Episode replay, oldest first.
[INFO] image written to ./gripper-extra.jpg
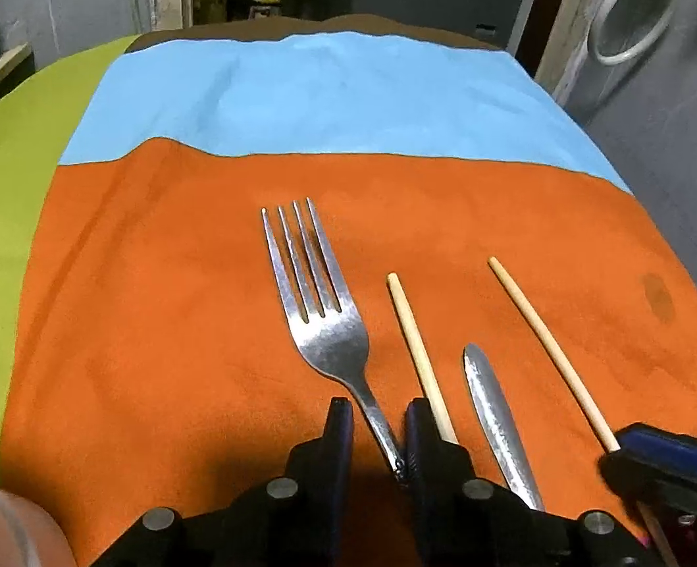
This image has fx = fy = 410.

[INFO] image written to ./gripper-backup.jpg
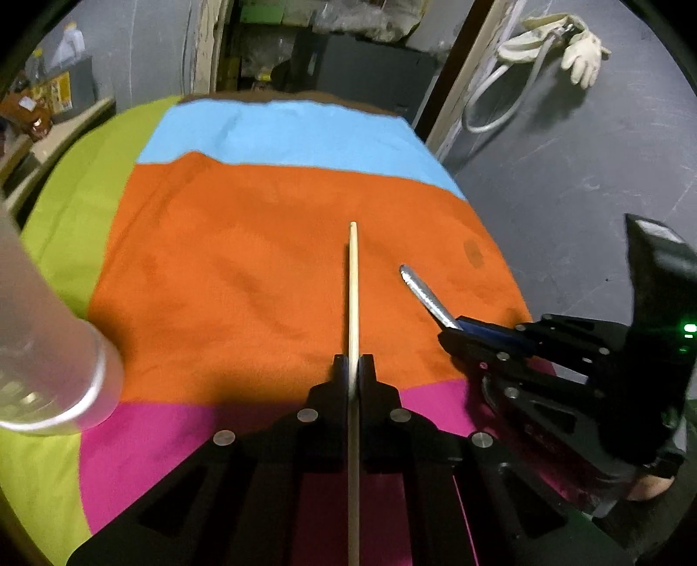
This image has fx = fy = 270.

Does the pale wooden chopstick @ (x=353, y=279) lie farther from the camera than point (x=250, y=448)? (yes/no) yes
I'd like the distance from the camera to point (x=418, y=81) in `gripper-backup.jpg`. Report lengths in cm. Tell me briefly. Around 84.1 centimetres.
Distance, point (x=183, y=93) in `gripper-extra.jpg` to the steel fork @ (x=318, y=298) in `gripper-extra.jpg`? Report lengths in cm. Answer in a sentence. They're about 15.8 centimetres apart.
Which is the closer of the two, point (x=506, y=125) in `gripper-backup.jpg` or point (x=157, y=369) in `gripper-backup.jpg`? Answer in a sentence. Point (x=157, y=369) in `gripper-backup.jpg` is in front.
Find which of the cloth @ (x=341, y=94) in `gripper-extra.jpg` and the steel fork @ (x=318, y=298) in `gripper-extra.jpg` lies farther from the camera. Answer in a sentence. The cloth, it's more distant.
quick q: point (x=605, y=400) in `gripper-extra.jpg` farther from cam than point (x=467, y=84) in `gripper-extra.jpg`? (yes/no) no
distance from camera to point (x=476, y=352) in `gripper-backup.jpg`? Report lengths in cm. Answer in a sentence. Its depth is about 14.5 centimetres.
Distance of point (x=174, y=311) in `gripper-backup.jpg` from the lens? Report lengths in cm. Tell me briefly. Looks like 12.7 centimetres.
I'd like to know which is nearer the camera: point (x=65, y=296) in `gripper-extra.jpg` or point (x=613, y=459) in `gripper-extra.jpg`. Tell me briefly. Point (x=613, y=459) in `gripper-extra.jpg`, it seems.
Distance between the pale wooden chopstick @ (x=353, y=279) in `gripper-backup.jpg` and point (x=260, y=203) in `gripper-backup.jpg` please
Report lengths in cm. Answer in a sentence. It comes to 9.3 centimetres.
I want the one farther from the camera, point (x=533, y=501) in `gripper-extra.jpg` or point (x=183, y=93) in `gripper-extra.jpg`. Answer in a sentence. Point (x=183, y=93) in `gripper-extra.jpg` is more distant.
